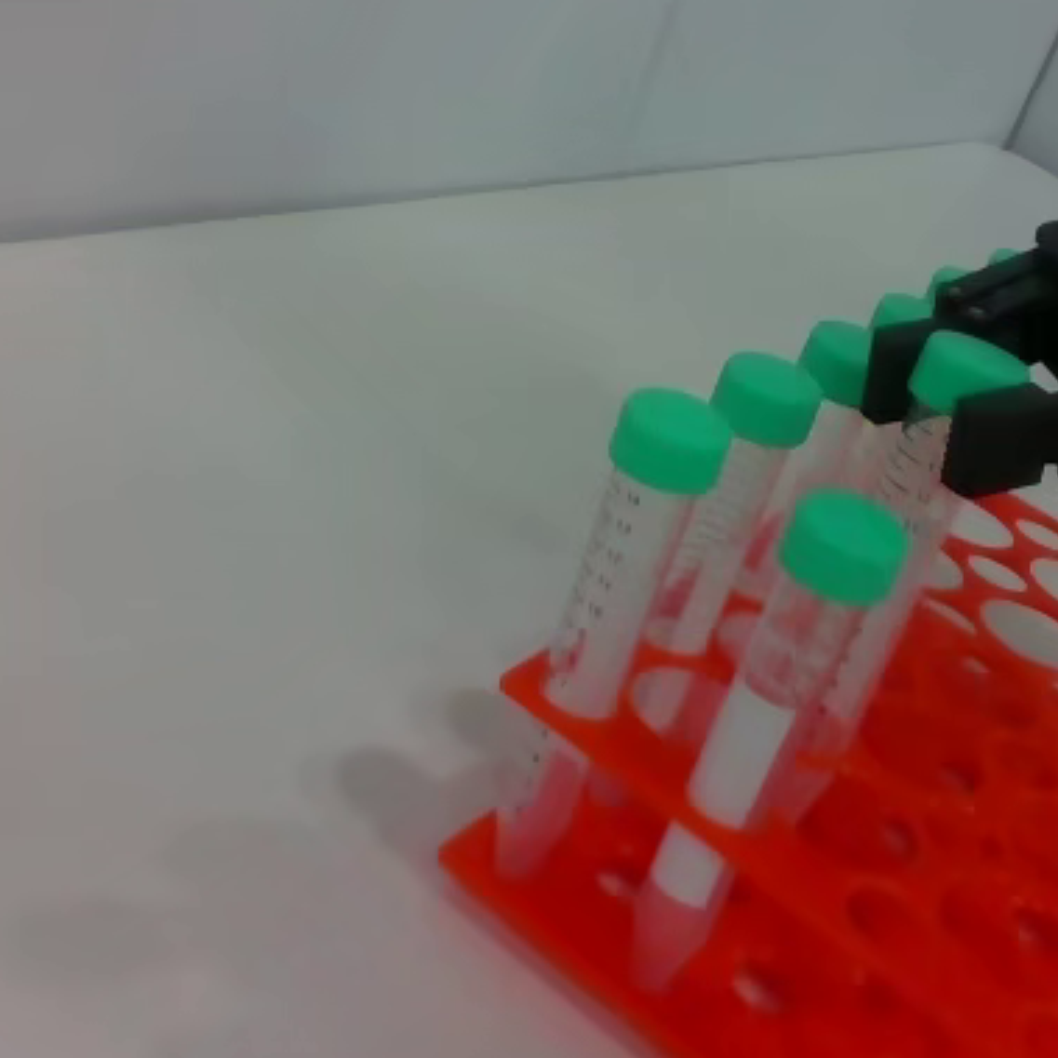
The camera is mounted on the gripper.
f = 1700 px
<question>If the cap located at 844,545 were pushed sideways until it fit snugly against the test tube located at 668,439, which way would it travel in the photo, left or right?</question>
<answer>Left.</answer>
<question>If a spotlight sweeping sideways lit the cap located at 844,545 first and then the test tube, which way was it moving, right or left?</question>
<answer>Left.</answer>
